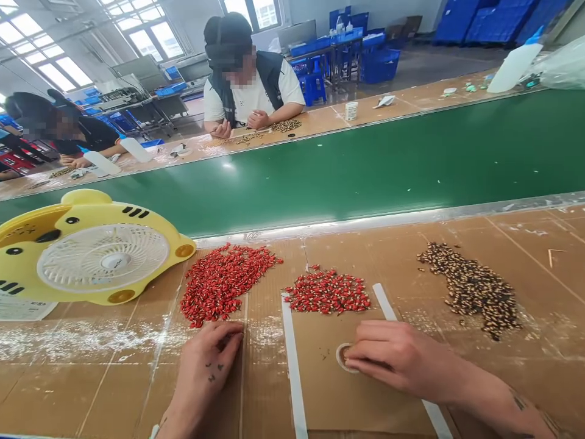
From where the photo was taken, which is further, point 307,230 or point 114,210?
point 307,230

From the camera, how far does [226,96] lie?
97.1 centimetres

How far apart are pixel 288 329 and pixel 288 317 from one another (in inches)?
0.82

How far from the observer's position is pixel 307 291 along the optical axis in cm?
36.4

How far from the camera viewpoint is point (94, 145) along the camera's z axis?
3.992 feet

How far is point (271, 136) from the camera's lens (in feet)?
2.960

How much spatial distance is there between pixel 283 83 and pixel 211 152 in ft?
1.938

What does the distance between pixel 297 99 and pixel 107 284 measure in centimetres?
131.0

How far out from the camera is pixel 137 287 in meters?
0.395

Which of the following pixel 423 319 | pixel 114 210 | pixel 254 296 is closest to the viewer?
pixel 114 210

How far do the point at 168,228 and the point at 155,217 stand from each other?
0.141 ft

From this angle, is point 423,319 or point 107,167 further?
point 107,167

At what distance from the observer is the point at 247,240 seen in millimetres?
478

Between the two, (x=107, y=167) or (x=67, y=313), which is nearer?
(x=67, y=313)

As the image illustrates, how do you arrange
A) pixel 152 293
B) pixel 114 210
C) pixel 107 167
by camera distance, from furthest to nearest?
pixel 107 167, pixel 152 293, pixel 114 210

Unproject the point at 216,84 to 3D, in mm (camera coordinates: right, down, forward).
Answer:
(-382, -892, 910)

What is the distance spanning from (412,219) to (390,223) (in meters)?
0.049

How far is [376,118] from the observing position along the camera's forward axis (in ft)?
2.786

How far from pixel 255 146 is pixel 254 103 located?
17.52 inches

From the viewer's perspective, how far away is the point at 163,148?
1084 mm

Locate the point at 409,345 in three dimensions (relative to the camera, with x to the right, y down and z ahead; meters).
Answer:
(0.124, 0.178, 0.219)

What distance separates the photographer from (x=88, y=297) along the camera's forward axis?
1.087ft

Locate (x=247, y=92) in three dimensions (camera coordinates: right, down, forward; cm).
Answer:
(-24.6, -89.0, 98.5)
